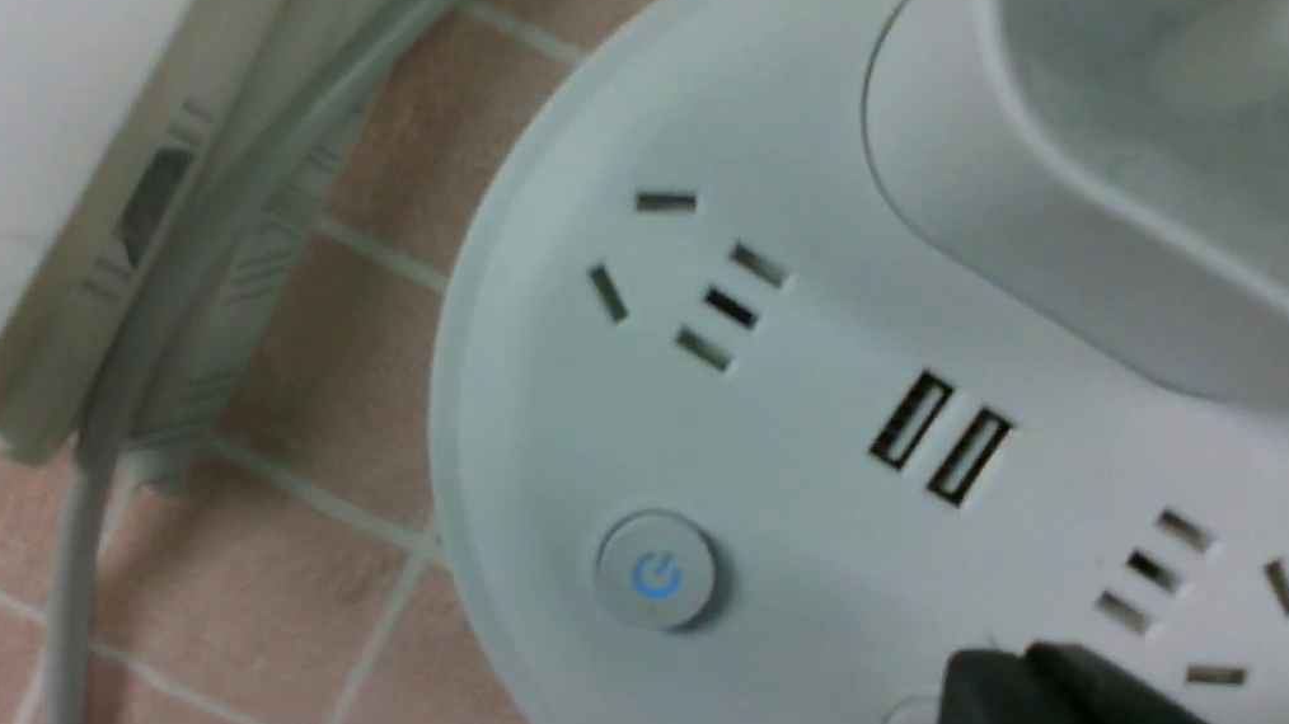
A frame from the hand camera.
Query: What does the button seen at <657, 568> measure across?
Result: 0.6 in
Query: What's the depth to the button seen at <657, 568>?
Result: 5.9 in
